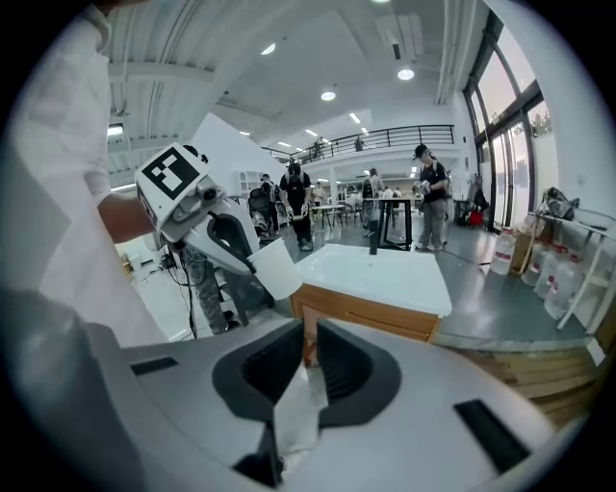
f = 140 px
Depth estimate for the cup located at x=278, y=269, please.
20.8 centimetres
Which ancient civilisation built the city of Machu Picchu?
The Inca civilisation.
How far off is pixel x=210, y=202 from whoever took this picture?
17.2 centimetres
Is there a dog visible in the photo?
No, there is not.
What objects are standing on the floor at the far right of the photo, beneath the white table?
They are large, clear plastic bottles or jugs.
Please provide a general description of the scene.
The photo shows a spacious, bright indoor workspace seen through a wide-angle lens, with a dark gripper in the foreground. Several people are standing in the background among tables and equipment. A railed upper level runs along the back, and tall windows line one side.
